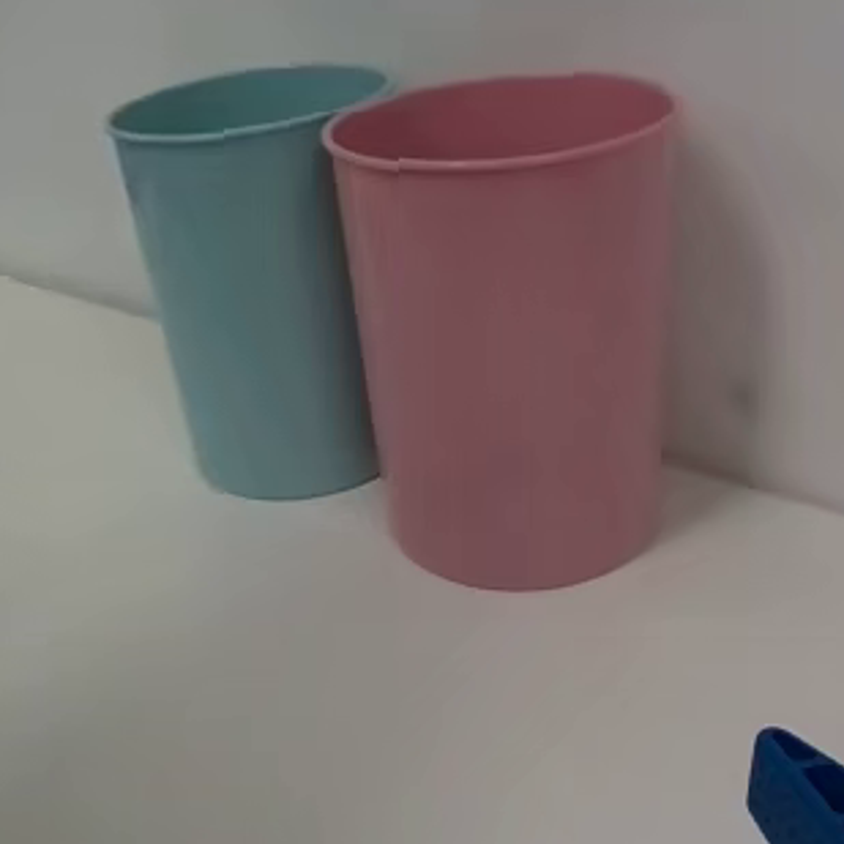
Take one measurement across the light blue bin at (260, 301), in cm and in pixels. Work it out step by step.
Physical size ≈ 26.4 cm
Opposite edges: (248, 72), (248, 498)
Size in the image = 498 − 72 = 426 px
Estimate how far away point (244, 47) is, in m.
0.72
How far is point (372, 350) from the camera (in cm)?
53.3
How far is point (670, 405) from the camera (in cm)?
62.0
